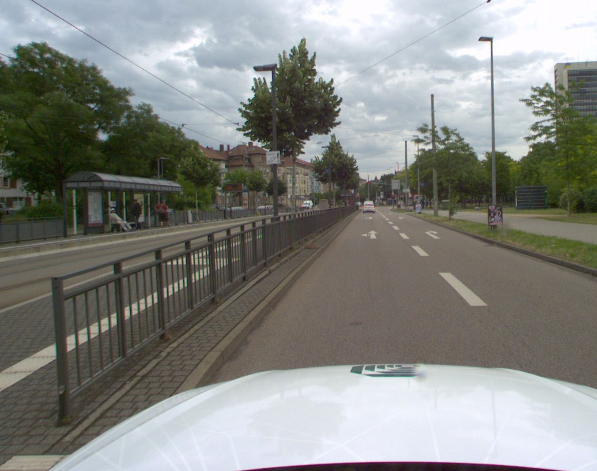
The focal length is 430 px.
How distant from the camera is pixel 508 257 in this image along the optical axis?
10.6 m

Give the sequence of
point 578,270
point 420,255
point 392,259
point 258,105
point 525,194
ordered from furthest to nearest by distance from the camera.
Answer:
point 525,194 → point 258,105 → point 420,255 → point 392,259 → point 578,270

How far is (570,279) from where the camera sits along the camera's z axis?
736 centimetres

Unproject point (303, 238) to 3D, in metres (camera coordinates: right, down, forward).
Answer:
(0.30, 0.08, 13.39)

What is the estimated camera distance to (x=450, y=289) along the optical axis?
6972 millimetres

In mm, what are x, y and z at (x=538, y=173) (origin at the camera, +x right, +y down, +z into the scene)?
(38171, -9580, 61361)

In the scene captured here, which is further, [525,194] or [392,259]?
[525,194]

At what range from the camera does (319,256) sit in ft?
38.7

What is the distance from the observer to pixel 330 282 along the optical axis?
8.00 m

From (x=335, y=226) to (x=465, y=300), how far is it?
17.7m

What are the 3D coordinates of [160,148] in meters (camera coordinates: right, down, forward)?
(-11.95, -7.93, 41.74)

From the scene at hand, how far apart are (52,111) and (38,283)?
87.4ft

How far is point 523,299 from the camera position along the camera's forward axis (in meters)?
6.05

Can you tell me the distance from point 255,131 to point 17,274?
672 cm

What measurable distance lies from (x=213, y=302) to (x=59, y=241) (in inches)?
546

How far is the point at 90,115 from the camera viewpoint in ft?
117

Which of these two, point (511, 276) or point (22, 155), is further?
point (22, 155)

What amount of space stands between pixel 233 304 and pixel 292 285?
6.06ft

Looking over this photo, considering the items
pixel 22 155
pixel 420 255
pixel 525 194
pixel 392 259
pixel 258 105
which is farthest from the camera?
pixel 525 194

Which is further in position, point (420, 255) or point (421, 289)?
point (420, 255)

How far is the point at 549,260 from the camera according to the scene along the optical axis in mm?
9909

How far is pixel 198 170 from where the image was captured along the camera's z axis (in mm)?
34971

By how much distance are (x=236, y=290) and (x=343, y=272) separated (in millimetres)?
2923
